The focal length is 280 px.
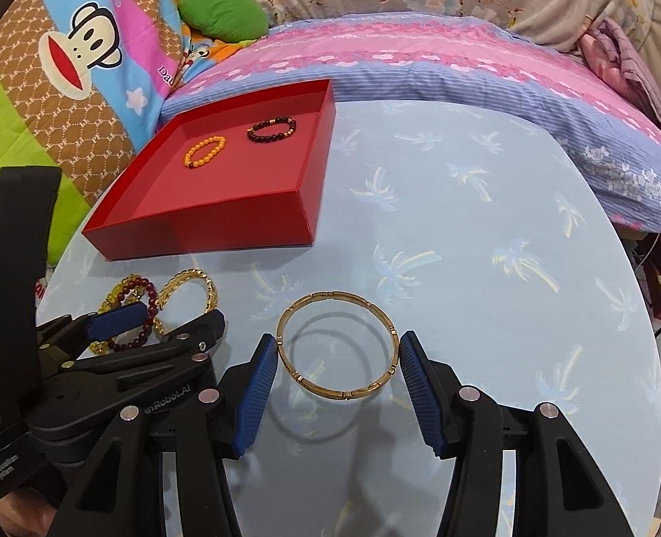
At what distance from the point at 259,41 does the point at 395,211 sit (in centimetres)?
88.4

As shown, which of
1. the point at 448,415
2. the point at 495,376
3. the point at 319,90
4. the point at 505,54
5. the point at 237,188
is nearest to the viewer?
the point at 448,415

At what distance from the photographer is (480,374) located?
132mm

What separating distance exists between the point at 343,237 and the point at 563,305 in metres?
0.164

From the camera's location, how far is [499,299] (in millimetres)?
154

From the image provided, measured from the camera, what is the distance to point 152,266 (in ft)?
0.722

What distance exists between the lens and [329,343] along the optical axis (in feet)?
0.521

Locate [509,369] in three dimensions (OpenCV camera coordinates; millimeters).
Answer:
(100, 57, 129)

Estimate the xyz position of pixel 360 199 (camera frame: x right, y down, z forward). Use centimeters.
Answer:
(2.3, -5.5, 22.2)

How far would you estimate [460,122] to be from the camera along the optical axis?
281 mm

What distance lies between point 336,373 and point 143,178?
1.061 feet

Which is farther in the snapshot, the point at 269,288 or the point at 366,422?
the point at 269,288

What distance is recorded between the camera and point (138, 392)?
7.7 cm

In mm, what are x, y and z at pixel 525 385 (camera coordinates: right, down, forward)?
(109, 65, 121)

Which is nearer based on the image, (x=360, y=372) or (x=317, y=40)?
(x=360, y=372)

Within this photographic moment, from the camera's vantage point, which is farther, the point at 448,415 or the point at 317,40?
the point at 317,40

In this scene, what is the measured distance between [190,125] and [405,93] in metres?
0.324

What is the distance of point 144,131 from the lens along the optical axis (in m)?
0.408

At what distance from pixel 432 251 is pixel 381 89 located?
309mm

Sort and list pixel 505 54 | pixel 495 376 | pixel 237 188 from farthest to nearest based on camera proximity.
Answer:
pixel 505 54 > pixel 237 188 > pixel 495 376

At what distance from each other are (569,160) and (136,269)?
1.575 ft

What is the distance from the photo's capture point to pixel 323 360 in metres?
0.153

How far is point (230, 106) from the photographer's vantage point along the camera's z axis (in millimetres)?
327
